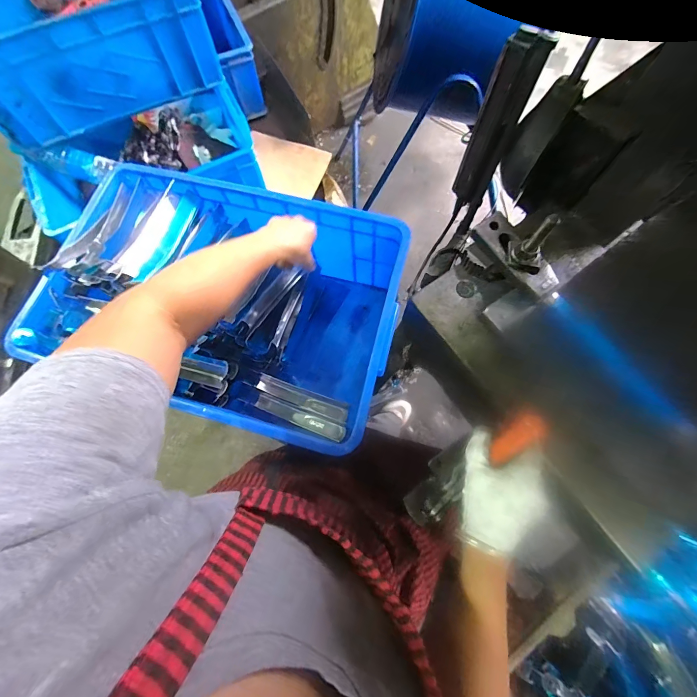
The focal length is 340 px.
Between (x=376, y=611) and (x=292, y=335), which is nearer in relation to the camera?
(x=376, y=611)

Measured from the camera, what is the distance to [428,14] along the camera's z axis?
29.66 inches

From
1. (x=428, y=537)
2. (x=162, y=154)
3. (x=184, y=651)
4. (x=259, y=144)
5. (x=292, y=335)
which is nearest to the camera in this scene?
(x=184, y=651)

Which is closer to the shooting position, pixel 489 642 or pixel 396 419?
pixel 489 642

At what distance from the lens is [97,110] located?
697mm

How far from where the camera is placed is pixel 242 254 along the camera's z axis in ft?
1.235

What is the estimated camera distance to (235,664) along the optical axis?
0.490ft

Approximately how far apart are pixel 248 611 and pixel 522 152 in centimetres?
66.2

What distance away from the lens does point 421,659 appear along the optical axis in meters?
0.217

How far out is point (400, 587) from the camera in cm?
47.5

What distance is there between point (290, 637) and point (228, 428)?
114.7 centimetres

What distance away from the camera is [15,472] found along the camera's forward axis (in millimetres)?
141

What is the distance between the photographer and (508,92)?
1.588ft

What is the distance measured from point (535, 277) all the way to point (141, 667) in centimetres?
53.4

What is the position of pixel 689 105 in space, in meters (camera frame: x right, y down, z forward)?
(0.382, -0.272, 0.376)

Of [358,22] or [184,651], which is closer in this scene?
[184,651]

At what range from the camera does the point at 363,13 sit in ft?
4.135

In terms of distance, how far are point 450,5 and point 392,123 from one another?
32.40 inches

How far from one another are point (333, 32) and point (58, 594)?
1691mm

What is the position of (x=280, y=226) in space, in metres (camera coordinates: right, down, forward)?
(-0.093, -0.168, 0.464)

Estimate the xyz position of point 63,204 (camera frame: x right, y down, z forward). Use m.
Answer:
(-0.640, -0.324, 0.754)

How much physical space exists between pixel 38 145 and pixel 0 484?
2.872 ft

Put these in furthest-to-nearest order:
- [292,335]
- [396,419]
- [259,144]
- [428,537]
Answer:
[396,419] > [259,144] > [292,335] > [428,537]
